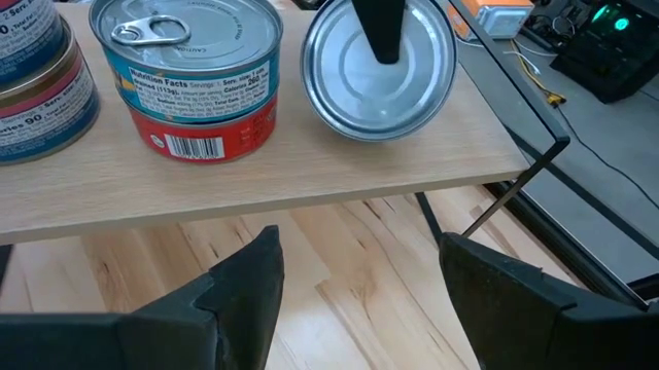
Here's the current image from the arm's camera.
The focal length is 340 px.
If a vertical line is drawn on the image halfway between the silver pull-tab lid and the silver-topped can at pixel (376, 101), is the silver-topped can at pixel (376, 101) to its right or left?
right

Hooking the red-labelled tin at pixel (211, 143) and towing it leftward across the picture would take it which way, away from the centre or toward the centre?
away from the centre

If the centre marker had to be moved to sit on the red-labelled tin at pixel (211, 143), should the marker go left or right?
left

Seen from the camera, in which direction would pushing the silver-topped can at pixel (376, 101) sideways first bring it nearer to the blue-label can at pixel (48, 107): right or left?
left

If the gripper slid straight sideways into the silver pull-tab lid, which side of the silver pull-tab lid, as the camera sees it, would not take the hit, right or left?
left

